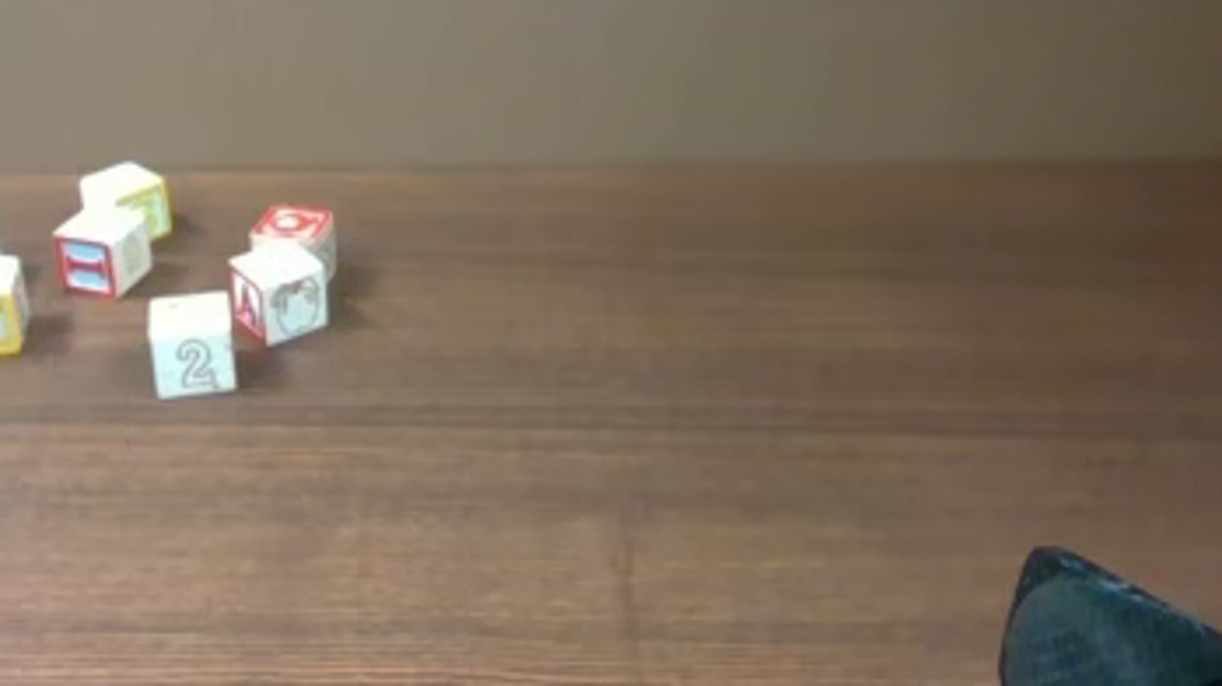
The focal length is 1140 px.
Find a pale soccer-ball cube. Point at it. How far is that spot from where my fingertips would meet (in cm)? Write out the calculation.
Where the fingertips would meet: at (455, 602), depth ≈ 9.5 cm
Pale soccer-ball cube: at (194, 348), depth ≈ 43.2 cm
Ahead = object depth − fingertip depth = 43.2 − 9.5 = 33.7 cm
Right of the fingertips ≈ -10.0 cm
Down from the fingertips ≈ 2.7 cm
Distance = √(ahead² + right² + down²) = √(33.7² + (-10.0)² + 2.7²) = 35.3 cm
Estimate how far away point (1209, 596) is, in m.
0.34
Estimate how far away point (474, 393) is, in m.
0.44
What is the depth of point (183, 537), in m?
0.37
